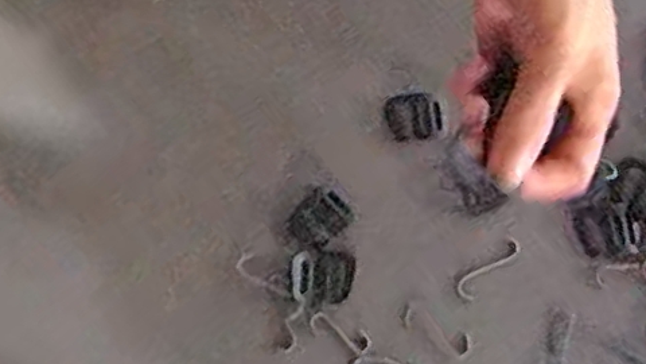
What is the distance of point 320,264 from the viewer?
0.42 metres

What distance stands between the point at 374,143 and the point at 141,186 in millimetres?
123

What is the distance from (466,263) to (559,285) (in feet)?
0.16

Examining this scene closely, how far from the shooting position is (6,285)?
0.44 m

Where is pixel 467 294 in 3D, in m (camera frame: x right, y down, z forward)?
(0.073, 0.056, 0.412)

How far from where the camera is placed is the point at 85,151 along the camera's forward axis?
444 mm

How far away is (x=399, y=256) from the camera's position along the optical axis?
16.42 inches

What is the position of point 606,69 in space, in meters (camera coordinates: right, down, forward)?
(0.120, -0.047, 0.332)

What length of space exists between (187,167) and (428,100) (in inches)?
5.20

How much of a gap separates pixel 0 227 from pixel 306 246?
6.22 inches

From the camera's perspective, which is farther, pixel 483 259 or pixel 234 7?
pixel 234 7

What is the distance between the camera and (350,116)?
17.33 inches

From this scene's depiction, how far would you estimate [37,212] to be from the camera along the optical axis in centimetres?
44.0

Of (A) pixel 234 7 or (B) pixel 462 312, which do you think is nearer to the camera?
(B) pixel 462 312

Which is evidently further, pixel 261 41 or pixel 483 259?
pixel 261 41

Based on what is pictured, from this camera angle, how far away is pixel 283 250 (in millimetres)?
421

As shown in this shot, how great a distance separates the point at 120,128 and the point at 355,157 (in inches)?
4.97

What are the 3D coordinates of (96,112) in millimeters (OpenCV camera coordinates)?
(-120, -38, 447)

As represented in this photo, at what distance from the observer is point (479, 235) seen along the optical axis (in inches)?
16.37

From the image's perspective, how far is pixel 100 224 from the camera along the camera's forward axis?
1.434 ft

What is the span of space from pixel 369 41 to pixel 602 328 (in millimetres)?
194
